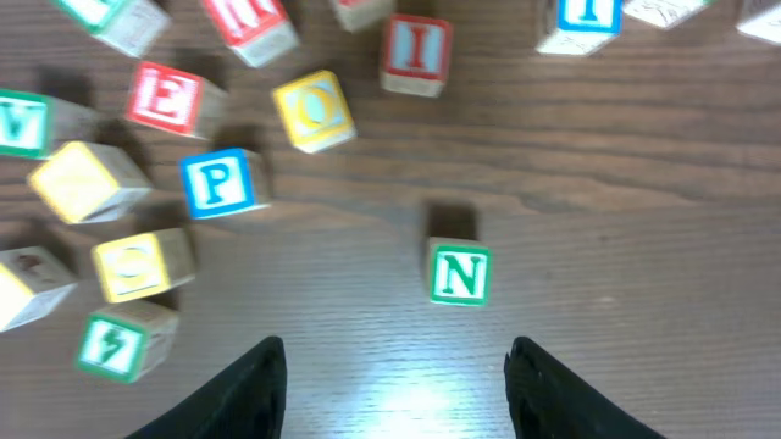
- I'm trying to aim at the yellow cube seen at column 310, row 101 — tell me the sideways and up/down shift. Measure in meters. Return JSON. Positive means right and up.
- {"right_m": -0.039, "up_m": 0.039}
- In the direction the fingers point, how far is the yellow-topped end cube seen at column 90, row 183 ahead of the jaws? Measure in meters. Return JSON.
- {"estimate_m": 0.107}
- Give the two-axis move, ignoring depth, that centers the gripper on the yellow-topped end cube seen at column 90, row 183. Measure in meters. Return JSON. Use signs: + is right and up.
- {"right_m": -0.146, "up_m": 0.004}
- Quick one: depth of the yellow cube seen at column 310, row 101? Measure in meters. Return JSON.
- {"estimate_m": 0.190}
- How far do the arm's fingertips sit from the green cube seen at column 459, row 257? Measure in meters. Return JSON.
- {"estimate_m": 0.108}
